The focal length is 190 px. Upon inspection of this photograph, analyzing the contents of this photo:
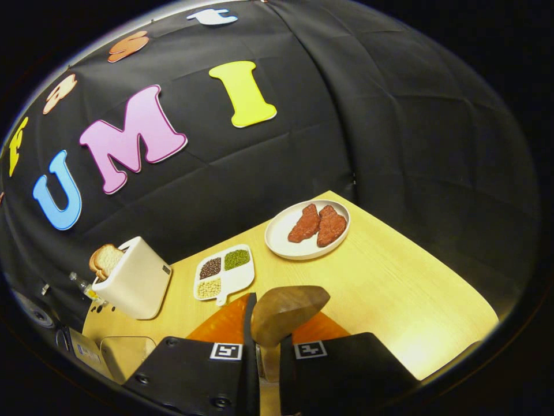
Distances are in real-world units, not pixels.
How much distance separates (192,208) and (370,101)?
31.89 inches

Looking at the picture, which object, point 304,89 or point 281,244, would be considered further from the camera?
point 304,89

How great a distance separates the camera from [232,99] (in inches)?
20.81

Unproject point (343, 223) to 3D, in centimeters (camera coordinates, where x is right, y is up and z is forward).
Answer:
(14.7, -3.9, 38.9)

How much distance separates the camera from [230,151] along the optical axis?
59.3 cm

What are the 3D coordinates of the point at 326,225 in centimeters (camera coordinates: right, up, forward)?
(11.5, -4.4, 41.7)

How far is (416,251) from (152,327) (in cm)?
64.7

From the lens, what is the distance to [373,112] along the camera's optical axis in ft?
1.812

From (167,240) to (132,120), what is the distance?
1.700 ft

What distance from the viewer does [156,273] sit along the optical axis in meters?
0.405

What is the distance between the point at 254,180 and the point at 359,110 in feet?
1.764

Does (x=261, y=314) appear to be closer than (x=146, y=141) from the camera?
Yes

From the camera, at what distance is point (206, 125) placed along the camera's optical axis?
53.2 cm

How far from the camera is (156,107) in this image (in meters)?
0.433

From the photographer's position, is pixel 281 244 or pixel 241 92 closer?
pixel 281 244

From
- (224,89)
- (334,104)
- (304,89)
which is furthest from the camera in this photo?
(334,104)

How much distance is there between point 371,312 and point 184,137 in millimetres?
702

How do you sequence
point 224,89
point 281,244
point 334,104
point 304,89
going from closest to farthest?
point 281,244, point 224,89, point 304,89, point 334,104

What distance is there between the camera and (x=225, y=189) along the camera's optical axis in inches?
24.69

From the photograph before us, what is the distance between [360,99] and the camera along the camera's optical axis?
1.815 ft

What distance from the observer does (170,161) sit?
0.521 m

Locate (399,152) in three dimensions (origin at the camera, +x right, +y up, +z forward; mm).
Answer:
(474, 243, 567)

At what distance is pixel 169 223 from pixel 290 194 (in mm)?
478
